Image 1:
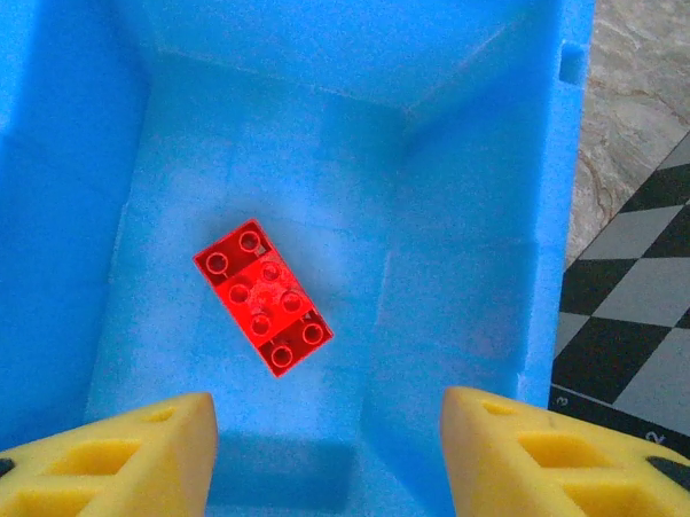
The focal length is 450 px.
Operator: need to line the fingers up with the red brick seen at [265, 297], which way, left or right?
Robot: left
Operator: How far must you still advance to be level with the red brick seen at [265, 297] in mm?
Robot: around 95 mm
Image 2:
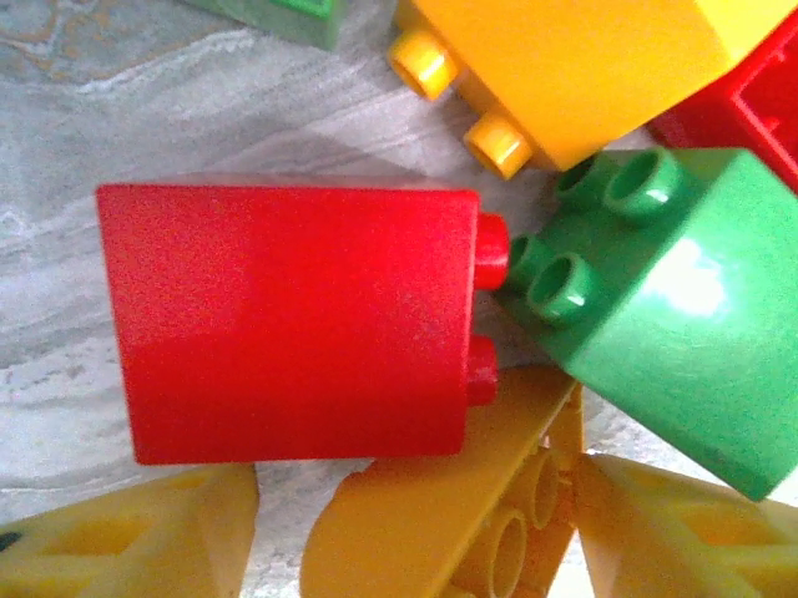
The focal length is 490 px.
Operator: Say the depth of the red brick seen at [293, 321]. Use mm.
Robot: around 53 mm
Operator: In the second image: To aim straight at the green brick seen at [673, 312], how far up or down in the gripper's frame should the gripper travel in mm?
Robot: up 46 mm
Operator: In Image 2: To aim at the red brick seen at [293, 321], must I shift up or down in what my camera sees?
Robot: up
